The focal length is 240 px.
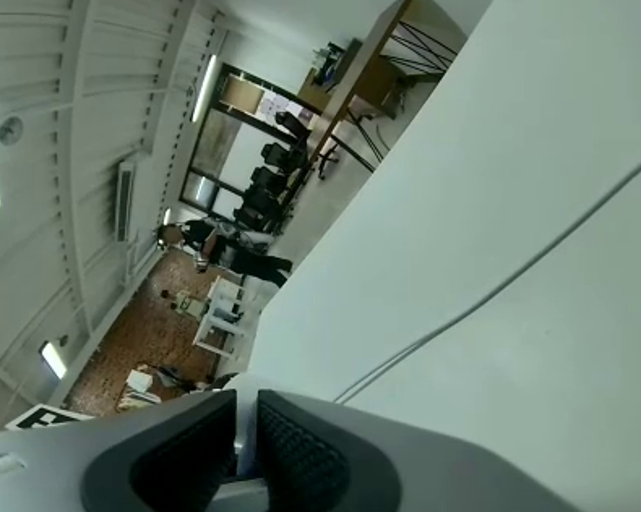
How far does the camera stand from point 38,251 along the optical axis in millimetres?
1572

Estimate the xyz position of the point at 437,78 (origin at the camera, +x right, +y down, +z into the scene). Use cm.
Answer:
(100.1, -139.9, 177.6)

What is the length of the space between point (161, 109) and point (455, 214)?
13.592ft

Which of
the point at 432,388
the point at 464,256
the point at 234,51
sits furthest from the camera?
the point at 234,51

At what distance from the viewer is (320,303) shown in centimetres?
36.5

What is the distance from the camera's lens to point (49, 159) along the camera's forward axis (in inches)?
53.46

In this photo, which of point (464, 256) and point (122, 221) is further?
point (122, 221)

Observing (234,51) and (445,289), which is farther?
(234,51)

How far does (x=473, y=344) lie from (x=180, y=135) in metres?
5.013

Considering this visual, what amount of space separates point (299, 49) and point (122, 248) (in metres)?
4.635

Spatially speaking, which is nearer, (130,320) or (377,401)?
(377,401)

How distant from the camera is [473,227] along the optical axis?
187 millimetres

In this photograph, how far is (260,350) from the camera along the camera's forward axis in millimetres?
488

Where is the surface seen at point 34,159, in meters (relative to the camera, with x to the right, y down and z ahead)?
(-2.403, -0.955, 1.177)

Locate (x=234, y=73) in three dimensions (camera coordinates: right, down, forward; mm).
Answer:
(-1337, -3320, 3720)

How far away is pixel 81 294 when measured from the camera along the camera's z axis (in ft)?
8.260

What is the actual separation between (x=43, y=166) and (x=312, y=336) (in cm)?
284.4

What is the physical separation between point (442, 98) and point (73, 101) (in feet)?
8.466

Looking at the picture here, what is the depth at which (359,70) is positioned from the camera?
1.123m

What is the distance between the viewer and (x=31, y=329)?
5.364 ft

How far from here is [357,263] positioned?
327 millimetres

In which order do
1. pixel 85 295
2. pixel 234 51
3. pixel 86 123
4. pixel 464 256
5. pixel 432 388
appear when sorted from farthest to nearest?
pixel 234 51, pixel 85 295, pixel 86 123, pixel 464 256, pixel 432 388

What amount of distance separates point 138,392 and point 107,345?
3.814ft
